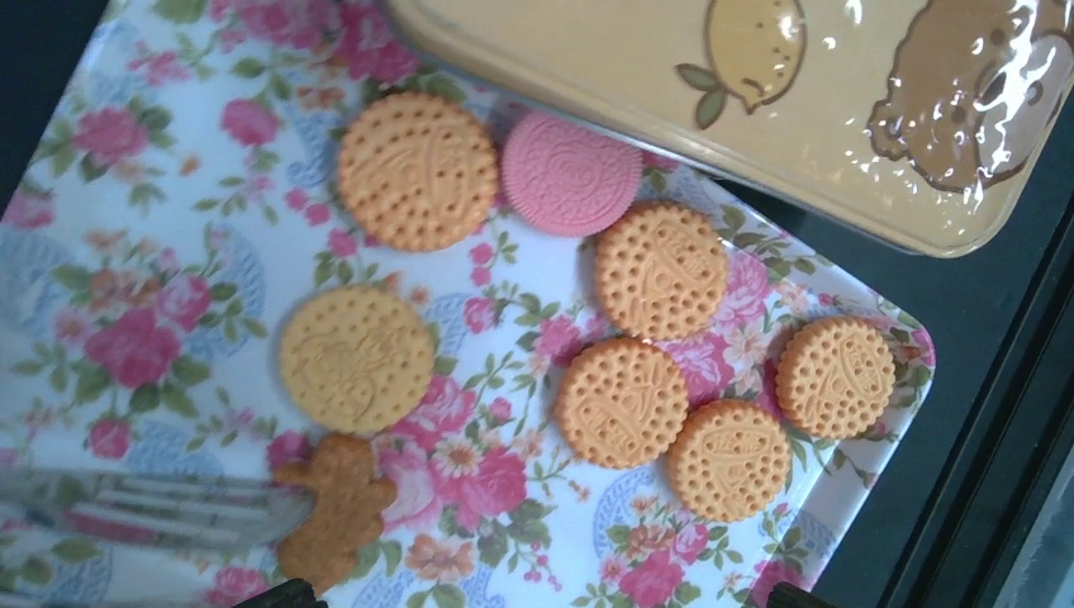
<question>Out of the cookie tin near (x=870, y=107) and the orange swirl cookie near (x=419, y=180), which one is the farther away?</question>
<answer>orange swirl cookie</answer>
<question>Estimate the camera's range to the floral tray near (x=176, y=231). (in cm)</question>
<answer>16.5</answer>
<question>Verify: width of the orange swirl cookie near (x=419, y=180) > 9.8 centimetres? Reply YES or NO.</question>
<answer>NO</answer>
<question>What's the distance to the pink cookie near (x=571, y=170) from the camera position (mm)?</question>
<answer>173</answer>
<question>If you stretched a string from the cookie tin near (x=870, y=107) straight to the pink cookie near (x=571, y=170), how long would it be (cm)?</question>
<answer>8.3</answer>
